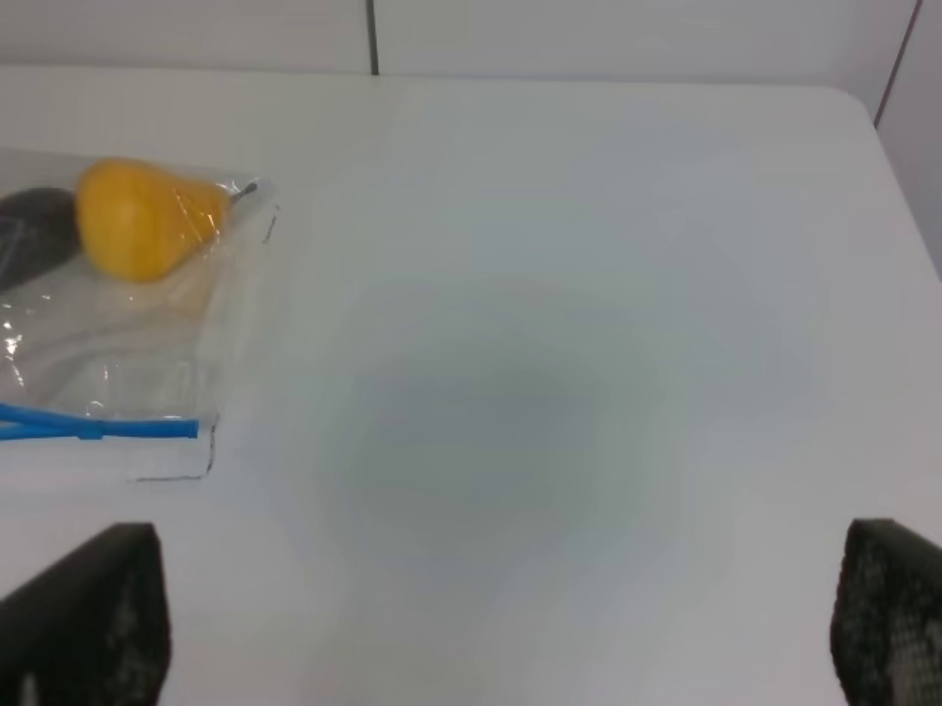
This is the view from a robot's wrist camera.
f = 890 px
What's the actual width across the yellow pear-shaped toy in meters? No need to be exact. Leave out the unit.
0.08

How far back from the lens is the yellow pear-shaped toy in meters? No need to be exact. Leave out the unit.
0.49

